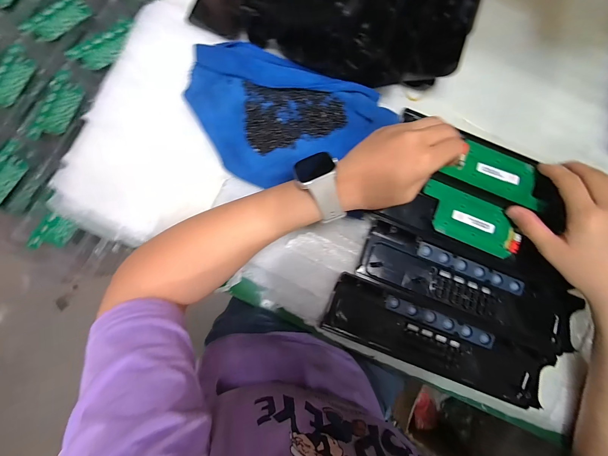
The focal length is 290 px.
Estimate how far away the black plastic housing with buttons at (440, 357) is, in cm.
31.2
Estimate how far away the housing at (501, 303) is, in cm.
31.8
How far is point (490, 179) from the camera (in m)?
0.325
